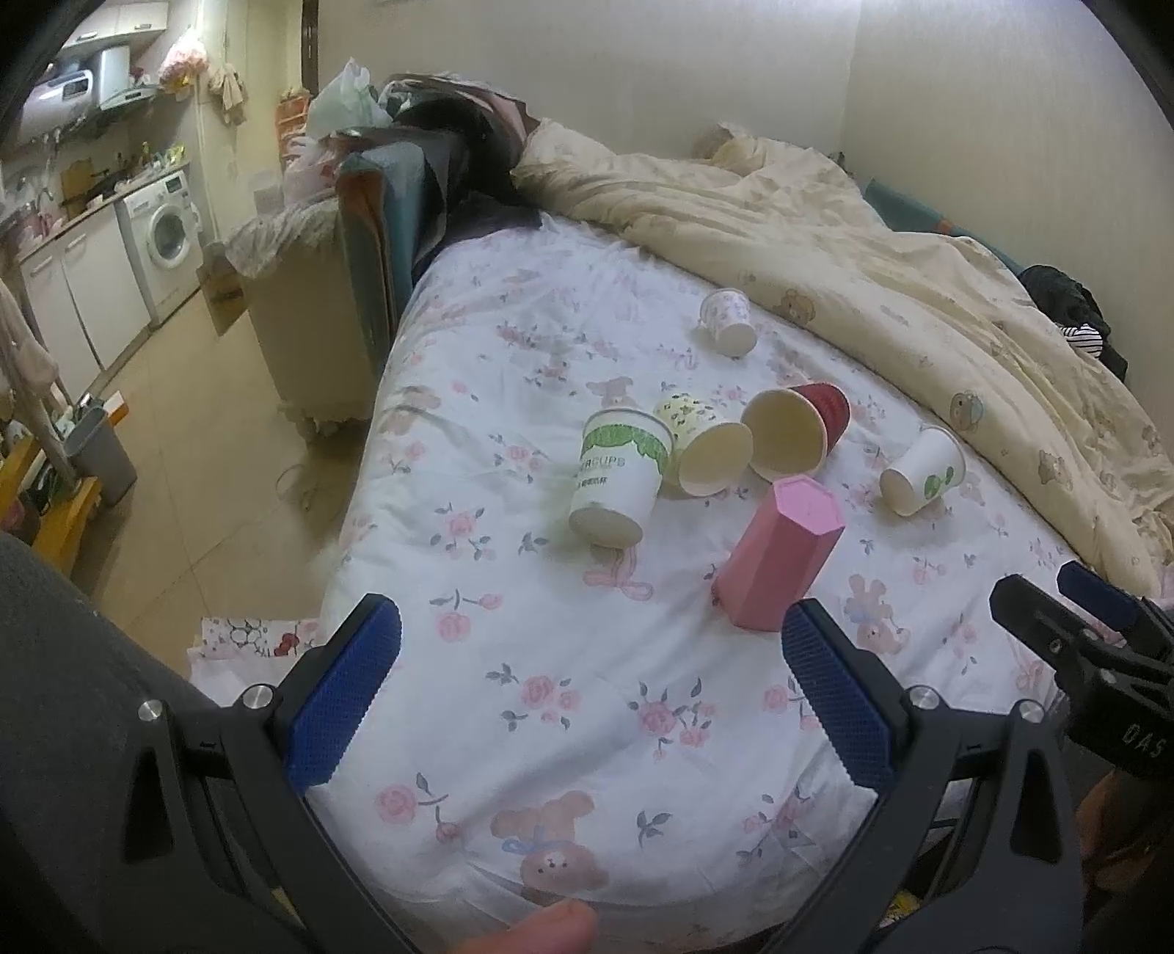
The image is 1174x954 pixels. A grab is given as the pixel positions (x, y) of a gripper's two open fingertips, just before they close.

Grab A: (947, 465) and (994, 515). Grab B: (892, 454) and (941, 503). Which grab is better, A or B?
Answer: B

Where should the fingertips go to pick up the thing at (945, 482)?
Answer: [[896, 448], [952, 499]]

